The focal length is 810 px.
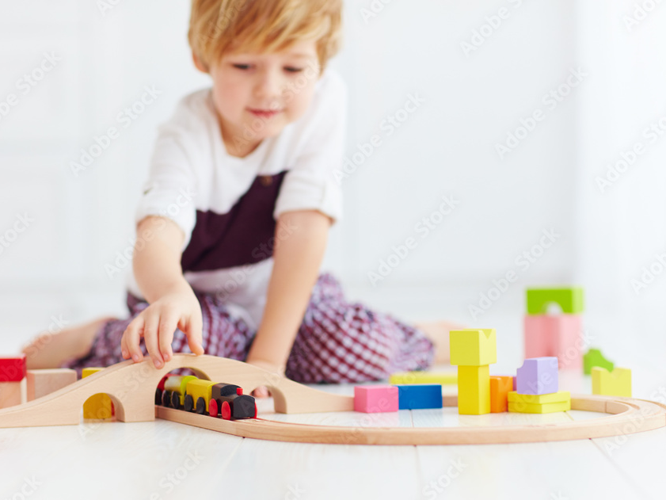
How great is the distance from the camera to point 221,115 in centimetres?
121

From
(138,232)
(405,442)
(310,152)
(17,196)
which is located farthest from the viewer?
(17,196)

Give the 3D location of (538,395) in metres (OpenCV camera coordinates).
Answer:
(0.21, 0.15, 0.81)

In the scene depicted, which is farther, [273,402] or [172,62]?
[172,62]

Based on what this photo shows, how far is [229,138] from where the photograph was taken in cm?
125

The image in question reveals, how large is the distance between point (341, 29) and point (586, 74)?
154 cm

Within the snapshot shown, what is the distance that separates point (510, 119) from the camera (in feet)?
9.17

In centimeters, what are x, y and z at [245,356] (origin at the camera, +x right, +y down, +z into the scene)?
(-13, 16, 124)

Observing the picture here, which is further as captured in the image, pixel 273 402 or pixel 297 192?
pixel 297 192

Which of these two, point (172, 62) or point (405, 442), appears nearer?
point (405, 442)

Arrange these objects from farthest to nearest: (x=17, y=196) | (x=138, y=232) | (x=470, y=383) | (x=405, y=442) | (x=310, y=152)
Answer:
(x=17, y=196) → (x=310, y=152) → (x=138, y=232) → (x=470, y=383) → (x=405, y=442)

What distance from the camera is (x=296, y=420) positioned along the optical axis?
2.64 feet

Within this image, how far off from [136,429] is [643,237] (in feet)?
4.44

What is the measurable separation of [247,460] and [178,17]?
2539mm

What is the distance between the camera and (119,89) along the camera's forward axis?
9.53 feet

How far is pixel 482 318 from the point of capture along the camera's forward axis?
95.2 inches

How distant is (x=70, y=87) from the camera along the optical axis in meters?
2.87

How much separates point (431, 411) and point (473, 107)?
2.08m

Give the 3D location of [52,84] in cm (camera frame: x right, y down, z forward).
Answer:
(-100, -59, 288)

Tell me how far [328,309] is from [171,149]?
35 centimetres

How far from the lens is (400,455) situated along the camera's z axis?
2.04 ft

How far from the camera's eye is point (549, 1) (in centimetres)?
277

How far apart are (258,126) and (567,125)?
186 cm
